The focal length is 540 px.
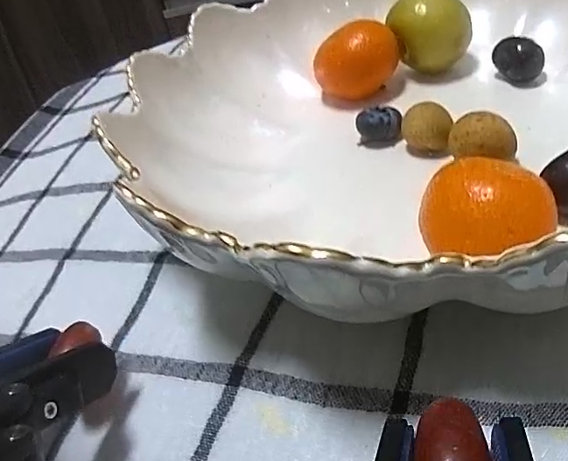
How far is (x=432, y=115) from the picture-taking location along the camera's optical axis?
0.727 ft

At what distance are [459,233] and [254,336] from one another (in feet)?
0.271

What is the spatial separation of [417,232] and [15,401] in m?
0.148

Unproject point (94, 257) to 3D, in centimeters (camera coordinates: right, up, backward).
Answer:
(-9.5, -1.1, -25.5)

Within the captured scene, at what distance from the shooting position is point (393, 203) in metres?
0.213

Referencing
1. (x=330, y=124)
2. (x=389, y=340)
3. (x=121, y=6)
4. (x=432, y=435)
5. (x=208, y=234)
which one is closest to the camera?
(x=432, y=435)

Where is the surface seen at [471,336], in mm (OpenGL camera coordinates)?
(60, -34, -165)

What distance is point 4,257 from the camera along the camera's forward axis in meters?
0.281

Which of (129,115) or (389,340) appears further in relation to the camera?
(129,115)

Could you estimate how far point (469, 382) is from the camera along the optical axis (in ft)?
0.501

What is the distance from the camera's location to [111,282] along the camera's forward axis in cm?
23.7

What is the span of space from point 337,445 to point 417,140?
13.4 cm

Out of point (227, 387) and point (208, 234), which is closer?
point (208, 234)

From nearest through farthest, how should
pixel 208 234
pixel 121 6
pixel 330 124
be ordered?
pixel 208 234 → pixel 330 124 → pixel 121 6

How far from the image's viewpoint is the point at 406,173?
22.5cm

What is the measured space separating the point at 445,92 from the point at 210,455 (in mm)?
209

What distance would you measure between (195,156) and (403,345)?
129 mm

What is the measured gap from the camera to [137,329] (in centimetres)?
21.2

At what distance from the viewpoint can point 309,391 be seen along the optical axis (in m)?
0.168

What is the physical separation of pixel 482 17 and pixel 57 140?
0.978ft

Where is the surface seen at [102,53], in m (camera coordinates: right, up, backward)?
(-0.349, 0.320, -0.922)

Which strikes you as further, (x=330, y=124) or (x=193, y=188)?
(x=330, y=124)

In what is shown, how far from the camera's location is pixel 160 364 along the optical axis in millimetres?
195
